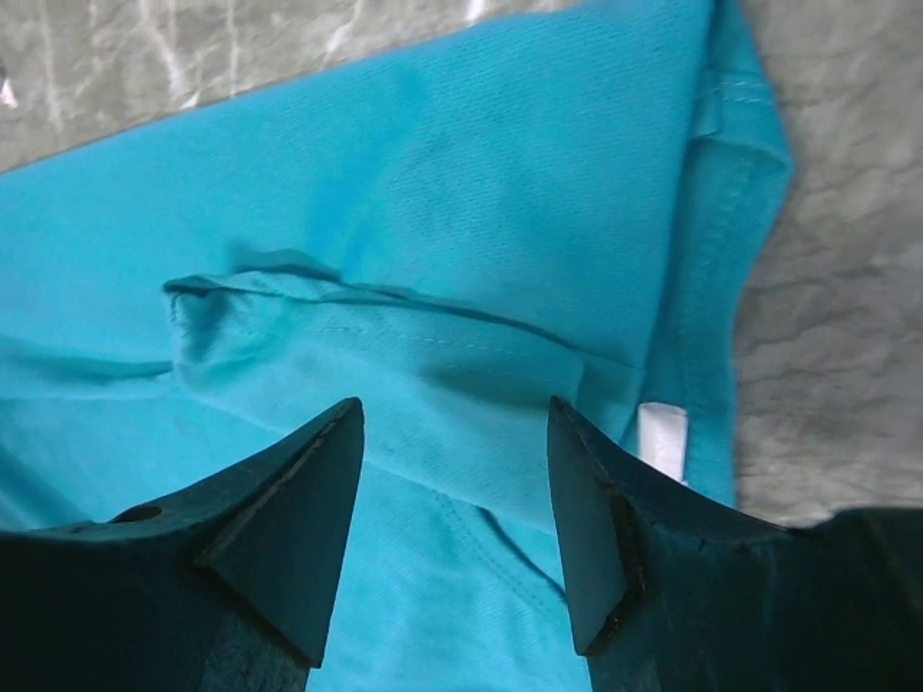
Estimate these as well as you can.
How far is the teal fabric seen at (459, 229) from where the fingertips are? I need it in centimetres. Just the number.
4.9
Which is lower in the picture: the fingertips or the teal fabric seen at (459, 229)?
the fingertips
